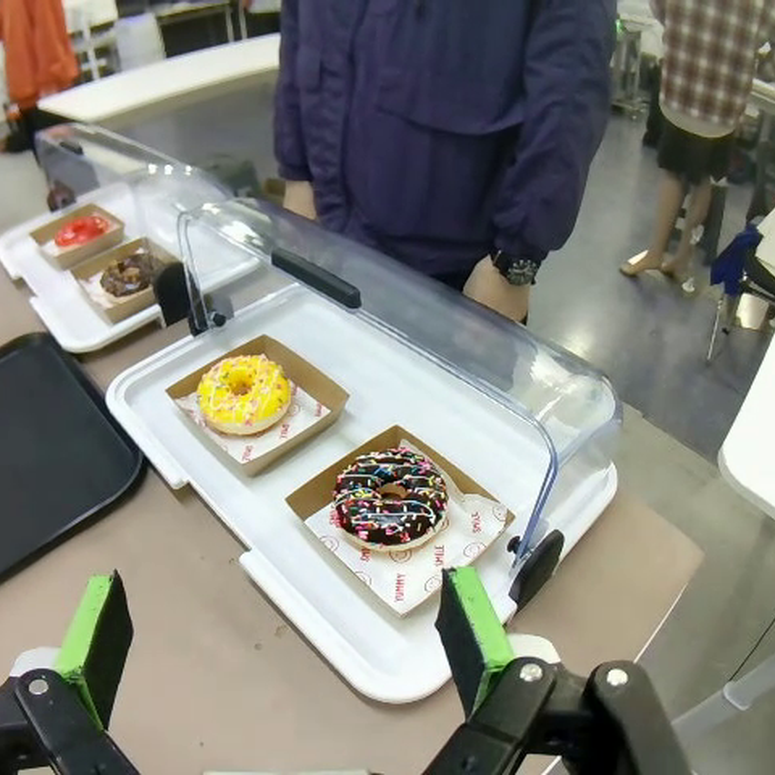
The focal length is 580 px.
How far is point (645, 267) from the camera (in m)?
2.288
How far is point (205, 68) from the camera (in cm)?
177.6
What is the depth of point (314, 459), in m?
0.539
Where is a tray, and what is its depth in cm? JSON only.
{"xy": [13, 452], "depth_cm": 57.5}
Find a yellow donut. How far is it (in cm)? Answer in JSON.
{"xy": [246, 391], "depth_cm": 57.7}
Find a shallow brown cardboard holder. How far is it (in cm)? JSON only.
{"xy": [299, 370], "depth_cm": 60.3}
